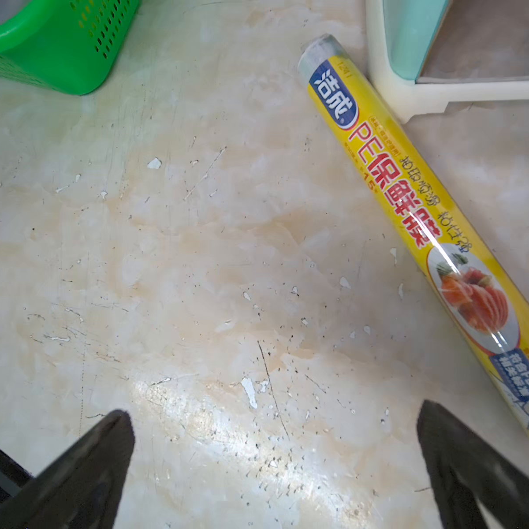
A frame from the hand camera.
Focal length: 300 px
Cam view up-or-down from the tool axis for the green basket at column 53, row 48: Up.
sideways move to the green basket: Left 18.1cm.
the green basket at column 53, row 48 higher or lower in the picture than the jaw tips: Higher.
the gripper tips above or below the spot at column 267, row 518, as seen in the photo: Above.
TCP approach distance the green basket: 21.9cm.
